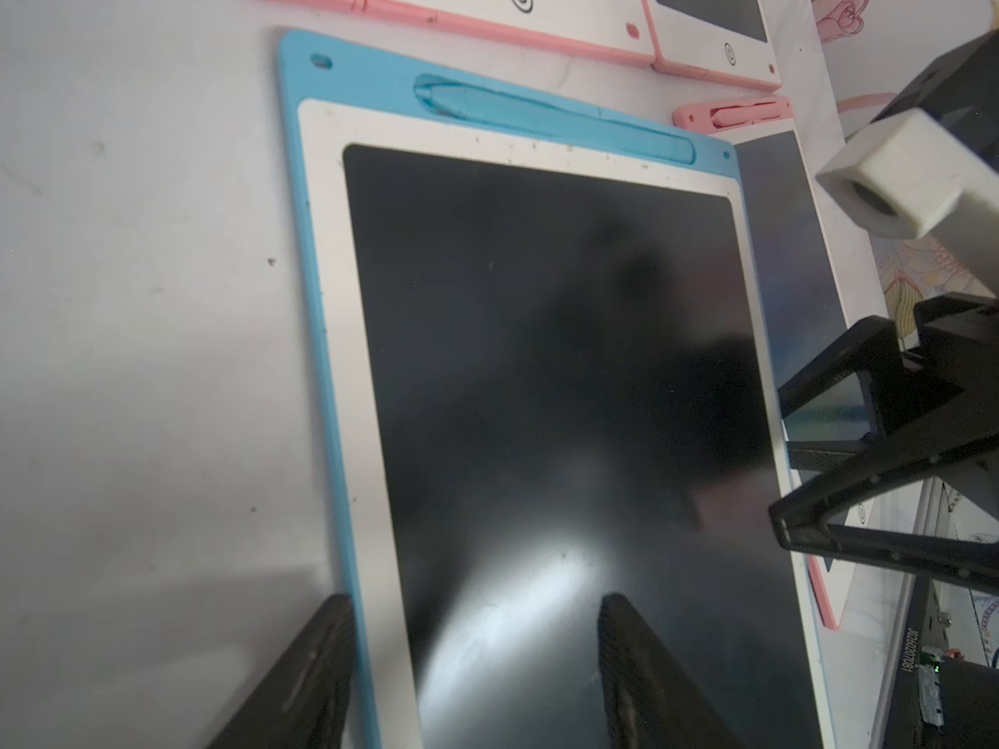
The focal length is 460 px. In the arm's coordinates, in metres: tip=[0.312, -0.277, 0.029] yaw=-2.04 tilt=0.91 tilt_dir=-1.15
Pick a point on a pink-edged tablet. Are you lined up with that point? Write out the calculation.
Pink-edged tablet: pixel (573, 9)
Going straight down, the gripper lands at: (440, 606)
Offset right in the picture ≈ 0.056 m
Offset up in the picture ≈ 0.189 m
Picture right, in the arm's axes = (cos(yaw), sin(yaw)) = (cos(-2.04), sin(-2.04)) = (-0.452, -0.892)
Picture up, in the arm's axes = (-sin(yaw), cos(yaw)) = (0.892, -0.452)
Move = offset right × picture right + offset up × picture up = 0.056 × (-0.452, -0.892) + 0.189 × (0.892, -0.452) = (0.143, -0.135) m
New position = tip + move = (0.312, -0.277) + (0.143, -0.135) = (0.455, -0.412) m
Length of the move = √(0.143² + (-0.135)²) = 0.197 m
Lined up (within 0.02 m)? 0.197 ≥ 0.02, so no
